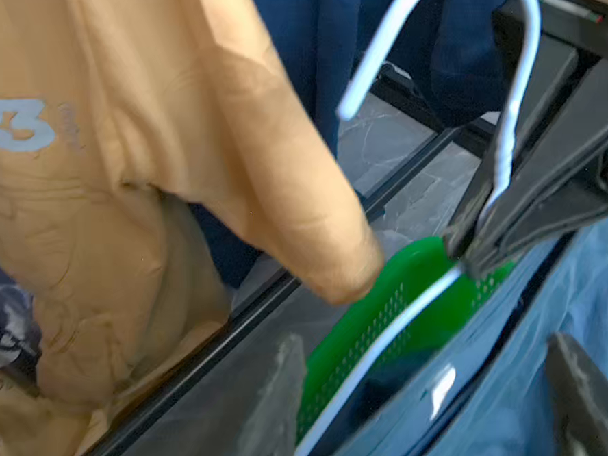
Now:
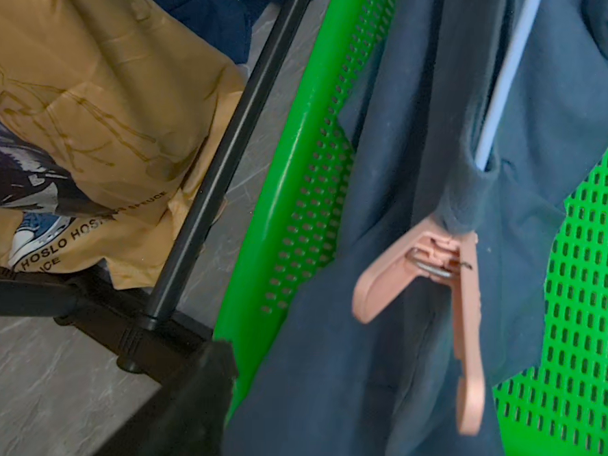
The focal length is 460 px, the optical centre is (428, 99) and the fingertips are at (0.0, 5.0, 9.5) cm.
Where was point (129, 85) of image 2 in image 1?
[152, 324]
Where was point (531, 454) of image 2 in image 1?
out of view
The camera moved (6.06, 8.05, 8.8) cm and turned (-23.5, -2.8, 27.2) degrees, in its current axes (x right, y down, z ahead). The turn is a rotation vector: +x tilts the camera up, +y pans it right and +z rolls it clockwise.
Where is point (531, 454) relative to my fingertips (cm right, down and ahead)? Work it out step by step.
Same point in image 1: out of view, so can't triangulate
Depth by eye ~ 25.9 cm
Right of the camera ~ 5.9 cm
Down from the camera ~ 18.8 cm
From the fingertips = (right, down, depth) - fingertips = (5.9, 18.8, 25.9) - (0.0, 5.0, 9.5) = (5.9, 13.8, 16.4) cm
Would the fingertips close on that exact spot? no
